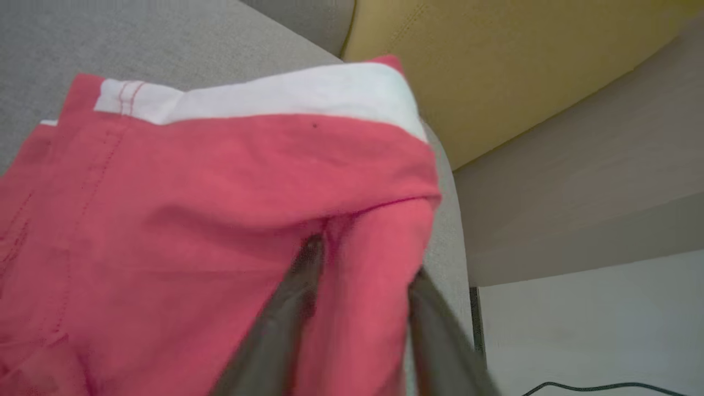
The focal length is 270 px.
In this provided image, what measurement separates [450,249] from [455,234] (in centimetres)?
2.6

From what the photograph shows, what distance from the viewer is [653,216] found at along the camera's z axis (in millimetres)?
313

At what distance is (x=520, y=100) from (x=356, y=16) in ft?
0.924

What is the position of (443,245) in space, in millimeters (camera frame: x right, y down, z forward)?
(90, 24, 268)

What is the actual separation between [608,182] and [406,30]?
335mm

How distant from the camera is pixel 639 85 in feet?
1.126

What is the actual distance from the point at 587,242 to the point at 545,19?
0.299 m

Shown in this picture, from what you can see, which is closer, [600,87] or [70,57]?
[70,57]

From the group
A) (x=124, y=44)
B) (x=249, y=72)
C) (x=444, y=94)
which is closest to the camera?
(x=124, y=44)

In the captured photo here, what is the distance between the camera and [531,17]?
286mm

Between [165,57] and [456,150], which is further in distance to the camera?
[456,150]

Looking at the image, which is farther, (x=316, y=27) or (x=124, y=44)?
(x=316, y=27)

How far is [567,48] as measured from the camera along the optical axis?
1.015 feet

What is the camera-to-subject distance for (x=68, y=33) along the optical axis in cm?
13.8

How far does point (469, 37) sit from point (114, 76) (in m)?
0.345

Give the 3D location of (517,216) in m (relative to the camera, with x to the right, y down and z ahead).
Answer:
(0.275, -0.007, 0.449)

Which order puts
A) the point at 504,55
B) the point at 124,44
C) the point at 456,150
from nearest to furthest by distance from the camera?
the point at 124,44 → the point at 504,55 → the point at 456,150

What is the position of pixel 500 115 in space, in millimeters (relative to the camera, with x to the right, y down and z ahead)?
(225, -160, 408)

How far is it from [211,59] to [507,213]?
18.49 inches

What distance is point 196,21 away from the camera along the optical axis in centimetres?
19.5

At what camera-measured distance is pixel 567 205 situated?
388 millimetres

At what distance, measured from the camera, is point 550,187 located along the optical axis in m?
0.414

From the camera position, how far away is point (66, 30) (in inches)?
5.44
